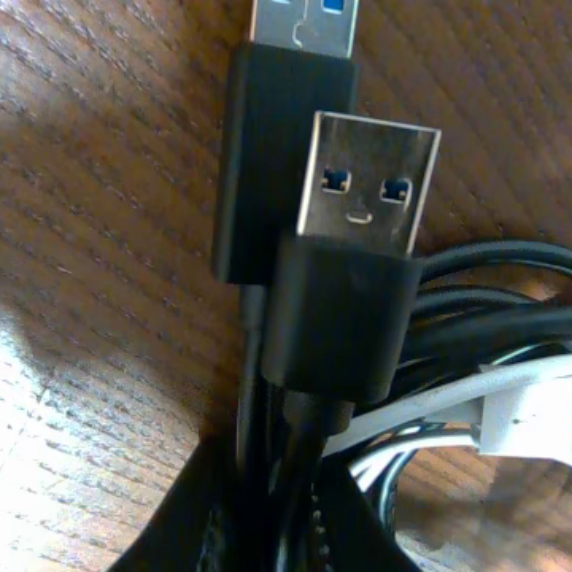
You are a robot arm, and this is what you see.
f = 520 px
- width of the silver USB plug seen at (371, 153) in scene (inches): 0.5
